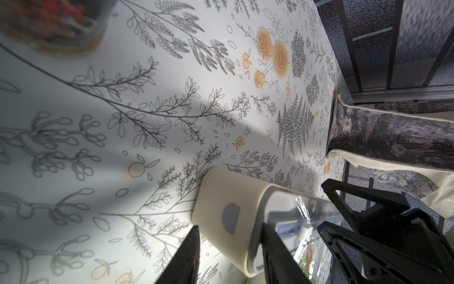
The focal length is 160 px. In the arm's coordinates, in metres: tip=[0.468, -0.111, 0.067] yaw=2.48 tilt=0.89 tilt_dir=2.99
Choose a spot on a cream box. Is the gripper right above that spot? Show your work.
Cream box: pixel (228, 221)
Spot straight below the gripper: (187, 206)
Gap right in the image ≈ 0.007 m
Gap up in the image ≈ 0.001 m
Image right, in the arm's axes = (cos(yaw), sin(yaw)) = (cos(2.48), sin(2.48)) = (-0.789, 0.614)
Image up, in the arm's axes = (-sin(yaw), cos(yaw)) = (-0.614, -0.789)
Move = gap right × image right + gap up × image up = 0.007 × (-0.789, 0.614) + 0.001 × (-0.614, -0.789) = (-0.006, 0.004) m
Goal = tip + move = (0.468, -0.111) + (-0.006, 0.004) = (0.462, -0.107) m
Distance to move = √((-0.006)² + 0.004²) = 0.007 m
Lined up (within 0.02 m)? 0.007 < 0.02, so yes
